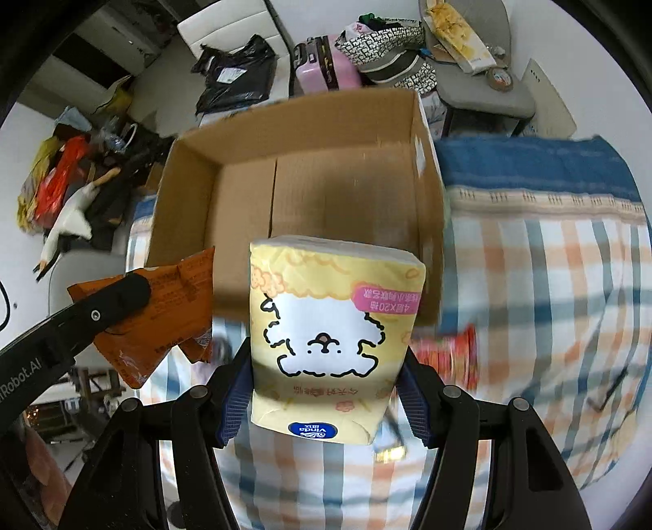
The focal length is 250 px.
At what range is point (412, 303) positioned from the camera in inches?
3.24

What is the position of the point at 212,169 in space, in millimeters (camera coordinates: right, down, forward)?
(-193, -185, 372)

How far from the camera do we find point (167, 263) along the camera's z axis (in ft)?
0.986

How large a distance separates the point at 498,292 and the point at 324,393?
27.7cm

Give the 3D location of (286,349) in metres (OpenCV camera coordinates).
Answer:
(-0.014, 0.026, 0.088)

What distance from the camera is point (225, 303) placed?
347 mm

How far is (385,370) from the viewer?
8.9cm

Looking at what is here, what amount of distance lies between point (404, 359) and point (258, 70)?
1.135 m

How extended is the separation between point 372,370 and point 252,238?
30.2 cm

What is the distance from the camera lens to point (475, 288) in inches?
10.64

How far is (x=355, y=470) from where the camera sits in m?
0.279

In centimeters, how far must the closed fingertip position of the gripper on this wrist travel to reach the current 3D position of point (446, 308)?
20.7

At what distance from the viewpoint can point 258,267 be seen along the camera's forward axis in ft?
0.277

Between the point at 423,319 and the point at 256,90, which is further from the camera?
the point at 256,90

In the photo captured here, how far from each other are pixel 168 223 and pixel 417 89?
0.886 metres

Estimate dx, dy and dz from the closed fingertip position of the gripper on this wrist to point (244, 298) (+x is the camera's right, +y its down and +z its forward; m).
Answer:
(-0.114, -0.007, 0.211)

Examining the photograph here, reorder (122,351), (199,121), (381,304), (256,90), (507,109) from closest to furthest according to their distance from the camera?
(381,304) → (122,351) → (507,109) → (256,90) → (199,121)

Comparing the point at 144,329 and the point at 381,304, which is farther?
the point at 144,329

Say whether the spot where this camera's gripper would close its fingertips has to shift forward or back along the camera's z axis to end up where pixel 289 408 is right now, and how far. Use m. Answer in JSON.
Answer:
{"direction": "back", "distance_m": 0.032}

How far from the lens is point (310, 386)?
91mm

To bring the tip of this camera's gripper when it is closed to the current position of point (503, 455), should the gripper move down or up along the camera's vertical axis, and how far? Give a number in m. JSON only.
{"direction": "down", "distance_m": 0.019}

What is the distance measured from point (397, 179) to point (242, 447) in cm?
45.8

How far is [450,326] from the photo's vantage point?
274 mm

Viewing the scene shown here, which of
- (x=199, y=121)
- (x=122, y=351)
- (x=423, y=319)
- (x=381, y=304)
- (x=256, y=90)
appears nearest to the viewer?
(x=381, y=304)

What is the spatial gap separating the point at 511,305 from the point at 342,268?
0.291 metres

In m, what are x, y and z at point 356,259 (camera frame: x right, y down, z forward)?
(0.010, -0.006, 0.079)

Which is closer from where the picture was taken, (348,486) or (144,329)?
(144,329)
